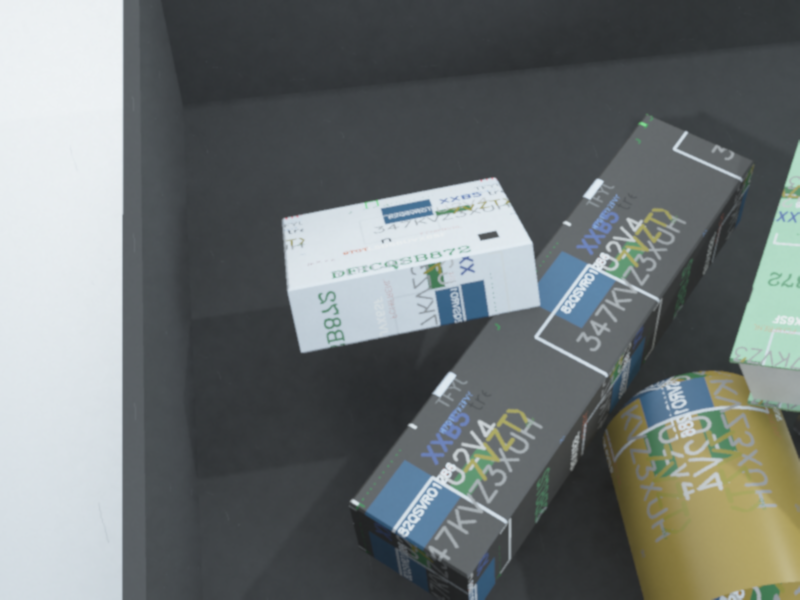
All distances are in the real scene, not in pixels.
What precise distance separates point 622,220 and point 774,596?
145 mm

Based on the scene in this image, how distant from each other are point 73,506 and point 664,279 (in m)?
0.233

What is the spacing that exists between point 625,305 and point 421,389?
0.098m

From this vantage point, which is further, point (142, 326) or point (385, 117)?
point (385, 117)

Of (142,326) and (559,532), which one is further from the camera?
(559,532)

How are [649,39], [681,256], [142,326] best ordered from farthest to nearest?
[649,39], [681,256], [142,326]

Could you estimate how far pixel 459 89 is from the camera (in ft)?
1.965

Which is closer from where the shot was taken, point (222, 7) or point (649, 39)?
point (222, 7)

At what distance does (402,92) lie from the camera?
598 millimetres

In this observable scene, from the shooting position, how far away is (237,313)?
0.521m

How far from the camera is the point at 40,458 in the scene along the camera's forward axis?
48.5 cm

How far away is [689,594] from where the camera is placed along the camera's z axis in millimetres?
388

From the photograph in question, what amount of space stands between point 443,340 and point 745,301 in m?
0.126

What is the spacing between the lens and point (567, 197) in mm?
557

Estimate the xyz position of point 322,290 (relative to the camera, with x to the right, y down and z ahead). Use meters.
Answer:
(-0.026, -0.003, 0.427)

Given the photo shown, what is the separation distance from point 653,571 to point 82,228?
0.292m

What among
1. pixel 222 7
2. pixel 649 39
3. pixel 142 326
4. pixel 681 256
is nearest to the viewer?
pixel 142 326

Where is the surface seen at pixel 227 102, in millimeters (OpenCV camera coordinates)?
(-81, -93, 596)

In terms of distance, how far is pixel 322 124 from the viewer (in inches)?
23.09

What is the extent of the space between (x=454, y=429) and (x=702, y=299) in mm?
157

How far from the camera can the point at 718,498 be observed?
39.8 centimetres

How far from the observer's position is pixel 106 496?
474 mm

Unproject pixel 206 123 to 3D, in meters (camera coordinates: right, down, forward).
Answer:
(-0.090, -0.082, 0.588)
